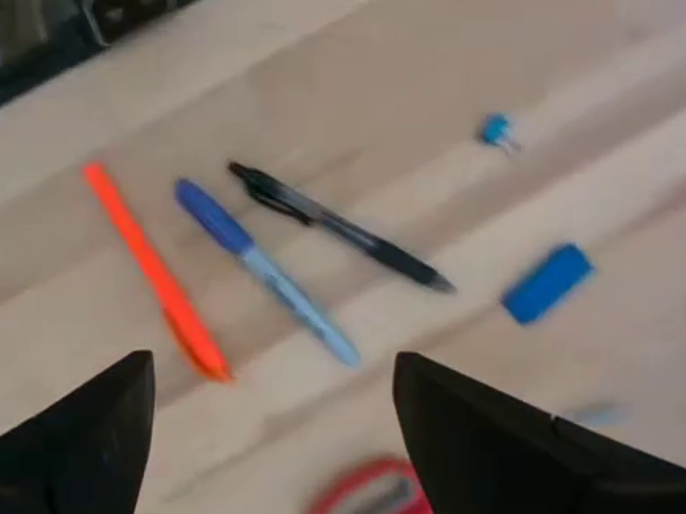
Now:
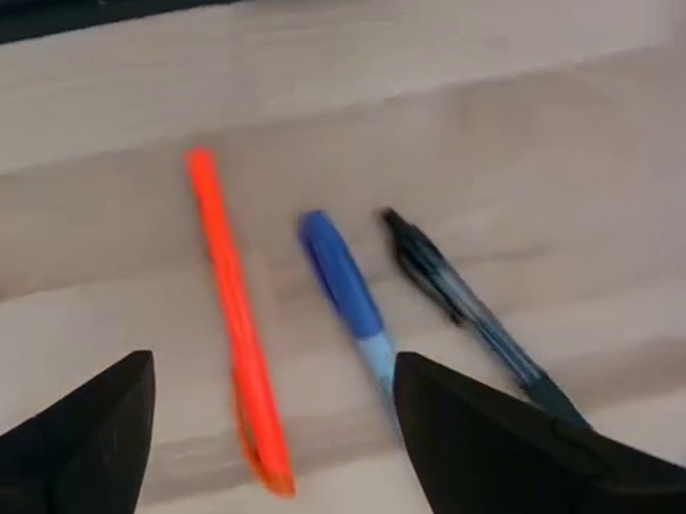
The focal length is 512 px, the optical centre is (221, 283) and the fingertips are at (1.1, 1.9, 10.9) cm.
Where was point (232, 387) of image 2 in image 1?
[168, 321]
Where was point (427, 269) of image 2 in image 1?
[274, 195]
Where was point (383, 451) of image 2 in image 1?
[290, 334]
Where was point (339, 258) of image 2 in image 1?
[208, 207]
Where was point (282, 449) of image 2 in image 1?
[217, 354]
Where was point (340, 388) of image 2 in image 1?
[243, 298]
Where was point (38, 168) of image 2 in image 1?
out of view
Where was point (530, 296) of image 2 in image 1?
[359, 188]
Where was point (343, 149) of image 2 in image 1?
[189, 132]
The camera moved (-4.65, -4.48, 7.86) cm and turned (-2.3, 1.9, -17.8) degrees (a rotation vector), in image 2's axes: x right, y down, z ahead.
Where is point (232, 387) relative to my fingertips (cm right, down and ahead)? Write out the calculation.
Same point in image 1: (168, 321)
Lens distortion: small
Corrected for the turn = (168, 321) rotated by (2.3, -1.9, 17.8) degrees = (145, 280)
Disparity in y = 280 - 387 = -107 px
Pixels from centre = 280 - 283 = -3 px
Depth = (focal length · move down - pixels from centre · move ahead) / disparity = (512 · (-4.48) - (-3) · 7.86) / (-107) = (-2293.76 - (-23.58)) / (-107) = -2270.18 / (-107) = 21.2 cm
Right of the camera = (x - centre x) · depth / focal length = (232 - 221) · 21.2 / 512 = 0.5 cm
Down from the camera = (y - centre y) · depth / focal length = (387 - 283) · 21.2 / 512 = 4.3 cm
Offset = (right, down, depth) - fingertips = (0.5, 4.3, 21.2) - (1.1, 1.9, 10.9) = (-0.6, 2.4, 10.3) cm
Would the fingertips close on that exact spot? no
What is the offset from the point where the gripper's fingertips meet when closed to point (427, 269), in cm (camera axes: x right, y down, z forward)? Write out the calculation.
Same point in image 1: (274, 195)
Lens distortion: small
Corrected for the turn = (274, 195) rotated by (2.3, -1.9, 17.8) degrees = (285, 192)
Disparity in x = 285 - 427 = -142 px
Pixels from centre = 285 - 221 = 64 px
Depth = (focal length · move right - pixels from centre · move ahead) / disparity = (512 · (-4.65) - 64 · 7.86) / (-142) = (-2380.8 - 503.04) / (-142) = -2883.84 / (-142) = 20.3 cm
Right of the camera = (x - centre x) · depth / focal length = (427 - 221) · 20.3 / 512 = 8.2 cm
Down from the camera = (y - centre y) · depth / focal length = (269 - 283) · 20.3 / 512 = -0.6 cm
Offset = (right, down, depth) - fingertips = (8.2, -0.6, 20.3) - (1.1, 1.9, 10.9) = (7.1, -2.5, 9.4) cm
Would the fingertips close on that exact spot? no
